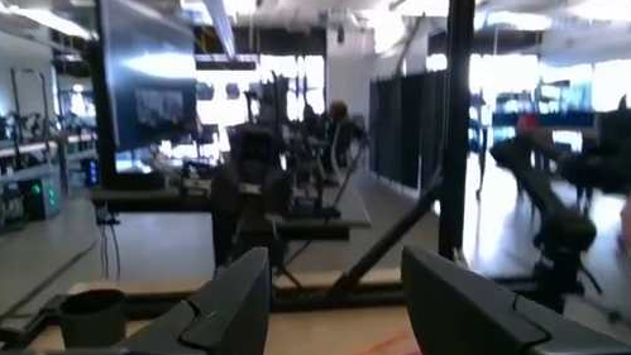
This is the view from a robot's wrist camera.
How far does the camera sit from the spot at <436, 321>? approx. 0.09 m
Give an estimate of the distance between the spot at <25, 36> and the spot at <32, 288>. approx. 3.36 m
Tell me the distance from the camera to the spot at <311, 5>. approx. 4.95 m
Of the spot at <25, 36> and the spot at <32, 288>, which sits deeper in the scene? the spot at <25, 36>
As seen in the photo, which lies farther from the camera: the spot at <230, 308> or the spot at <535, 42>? the spot at <535, 42>
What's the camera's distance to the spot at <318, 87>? approx. 5.05 m
